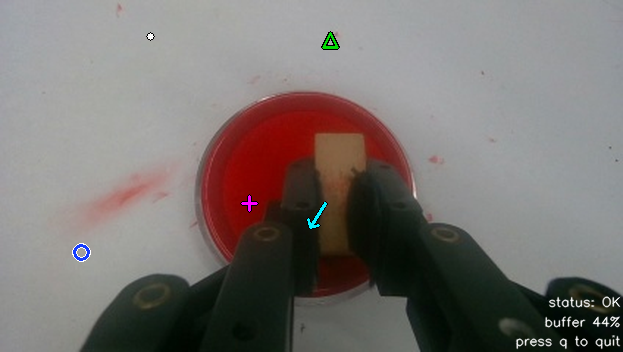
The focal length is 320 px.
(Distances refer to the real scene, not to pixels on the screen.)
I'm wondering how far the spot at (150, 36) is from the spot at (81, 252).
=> 9.7 cm
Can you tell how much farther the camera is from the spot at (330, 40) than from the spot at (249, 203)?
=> 4.0 cm
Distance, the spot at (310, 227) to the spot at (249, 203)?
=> 4.4 cm
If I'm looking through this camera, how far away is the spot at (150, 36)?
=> 14.4 cm
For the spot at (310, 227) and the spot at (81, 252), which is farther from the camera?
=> the spot at (81, 252)
